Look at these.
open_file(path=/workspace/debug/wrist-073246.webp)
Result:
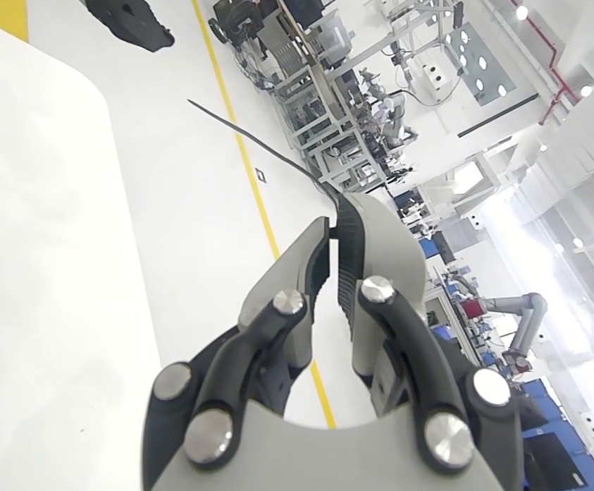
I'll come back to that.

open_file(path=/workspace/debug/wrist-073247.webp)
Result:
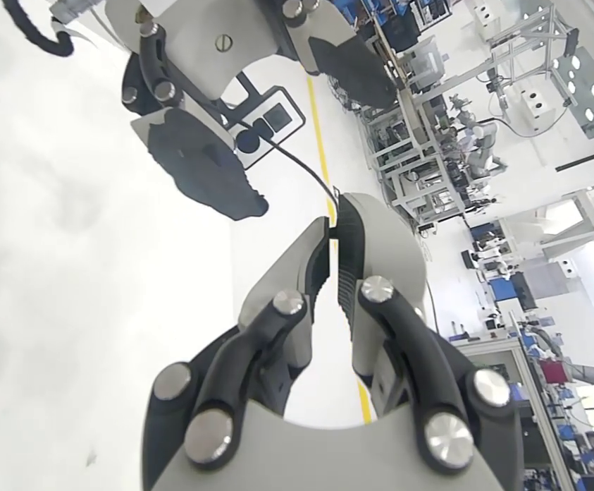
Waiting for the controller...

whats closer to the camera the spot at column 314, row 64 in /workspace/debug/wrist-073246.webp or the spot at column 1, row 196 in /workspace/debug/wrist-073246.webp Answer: The spot at column 1, row 196 in /workspace/debug/wrist-073246.webp, I think.
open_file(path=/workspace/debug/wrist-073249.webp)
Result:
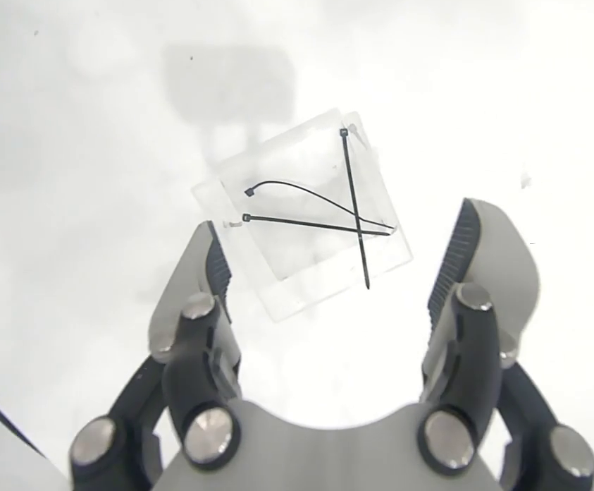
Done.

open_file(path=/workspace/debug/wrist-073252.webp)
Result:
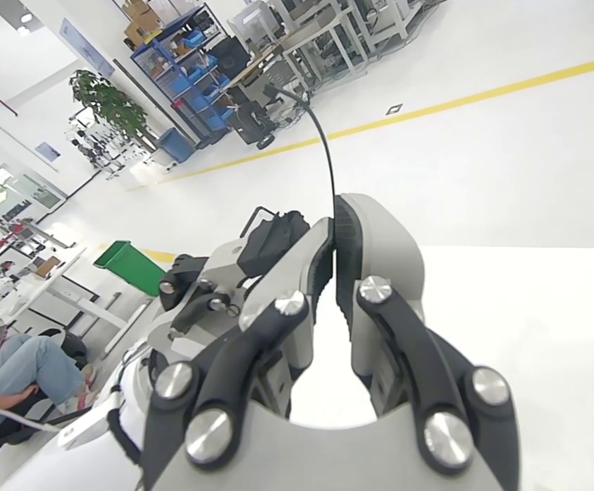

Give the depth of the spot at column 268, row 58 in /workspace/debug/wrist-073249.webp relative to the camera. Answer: It's about 17 centimeters away.
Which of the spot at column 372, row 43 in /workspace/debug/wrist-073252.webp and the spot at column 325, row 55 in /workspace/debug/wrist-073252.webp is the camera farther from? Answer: I'd go with the spot at column 325, row 55 in /workspace/debug/wrist-073252.webp.
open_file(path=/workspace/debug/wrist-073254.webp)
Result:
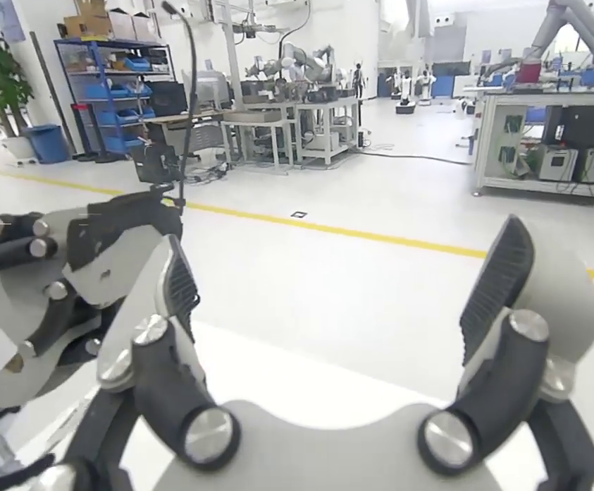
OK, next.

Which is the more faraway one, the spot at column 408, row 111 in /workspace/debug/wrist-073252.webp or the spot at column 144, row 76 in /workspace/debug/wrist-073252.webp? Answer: My answer is the spot at column 144, row 76 in /workspace/debug/wrist-073252.webp.
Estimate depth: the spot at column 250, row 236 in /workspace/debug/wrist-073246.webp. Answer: It's about 219 centimeters away.
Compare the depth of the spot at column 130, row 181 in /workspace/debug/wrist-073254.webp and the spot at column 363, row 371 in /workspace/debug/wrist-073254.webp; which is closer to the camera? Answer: The spot at column 363, row 371 in /workspace/debug/wrist-073254.webp is closer to the camera.
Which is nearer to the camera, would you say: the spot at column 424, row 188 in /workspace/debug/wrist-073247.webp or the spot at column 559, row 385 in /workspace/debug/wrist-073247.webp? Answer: Looks like the spot at column 559, row 385 in /workspace/debug/wrist-073247.webp.
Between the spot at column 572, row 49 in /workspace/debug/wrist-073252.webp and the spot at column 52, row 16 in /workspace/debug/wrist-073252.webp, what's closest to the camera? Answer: The spot at column 572, row 49 in /workspace/debug/wrist-073252.webp is nearer.
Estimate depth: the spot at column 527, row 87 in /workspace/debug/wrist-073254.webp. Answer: I'd say 243 centimeters.
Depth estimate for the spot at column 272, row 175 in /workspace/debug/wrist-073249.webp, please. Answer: That's 20 centimeters.
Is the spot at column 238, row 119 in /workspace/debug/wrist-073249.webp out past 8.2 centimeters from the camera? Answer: Yes.
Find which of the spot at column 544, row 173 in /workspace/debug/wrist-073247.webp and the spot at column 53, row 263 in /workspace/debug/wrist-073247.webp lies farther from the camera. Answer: It would be the spot at column 544, row 173 in /workspace/debug/wrist-073247.webp.
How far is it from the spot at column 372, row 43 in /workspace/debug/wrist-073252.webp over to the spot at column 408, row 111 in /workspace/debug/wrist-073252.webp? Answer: 180 centimeters
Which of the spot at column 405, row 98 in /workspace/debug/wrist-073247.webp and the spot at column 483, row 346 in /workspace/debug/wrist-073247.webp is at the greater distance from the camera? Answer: Farther: the spot at column 405, row 98 in /workspace/debug/wrist-073247.webp
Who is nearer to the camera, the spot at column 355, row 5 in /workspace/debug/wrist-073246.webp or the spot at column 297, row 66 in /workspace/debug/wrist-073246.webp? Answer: The spot at column 297, row 66 in /workspace/debug/wrist-073246.webp is nearer the lens.
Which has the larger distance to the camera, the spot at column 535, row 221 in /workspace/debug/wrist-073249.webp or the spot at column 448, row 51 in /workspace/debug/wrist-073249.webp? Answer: The spot at column 535, row 221 in /workspace/debug/wrist-073249.webp, by depth.
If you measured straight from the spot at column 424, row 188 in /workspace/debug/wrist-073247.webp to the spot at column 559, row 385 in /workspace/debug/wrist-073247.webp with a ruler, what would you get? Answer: About 239 centimeters apart.
